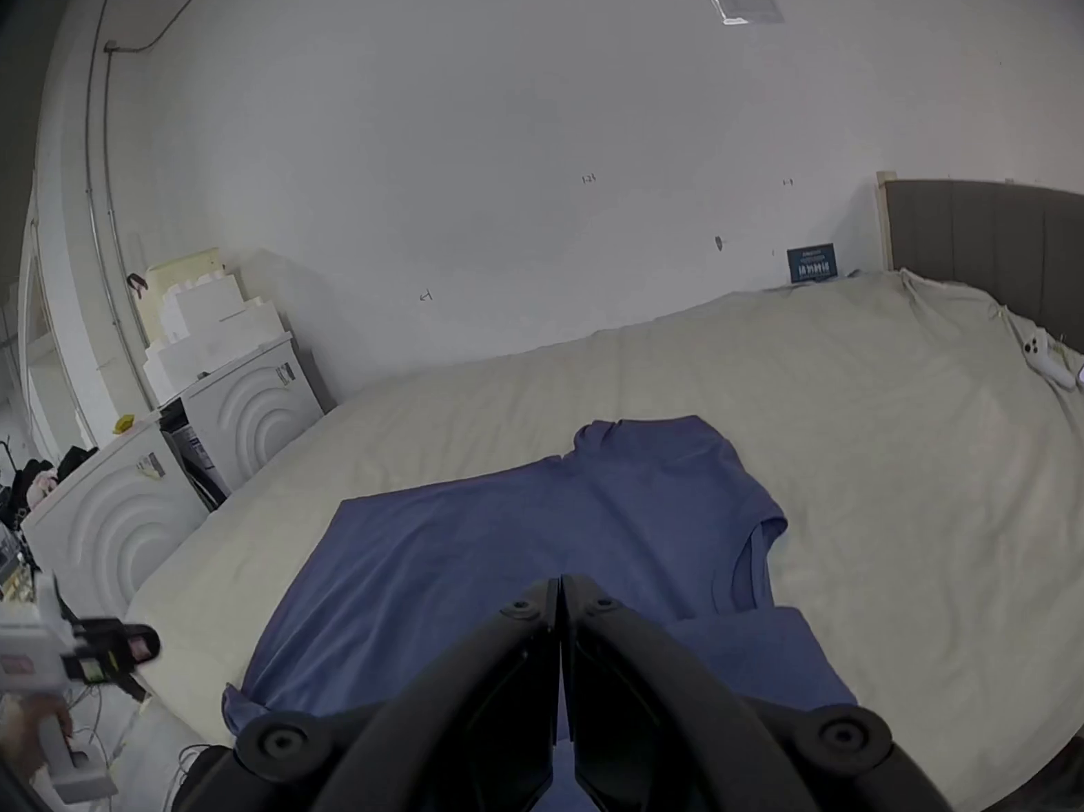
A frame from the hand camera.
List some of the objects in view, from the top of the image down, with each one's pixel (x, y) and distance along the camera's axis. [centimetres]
1. dark blue box: [817, 263], 104.7 cm
2. white washing machine: [242, 413], 102.5 cm
3. blue shirt: [666, 516], 39.5 cm

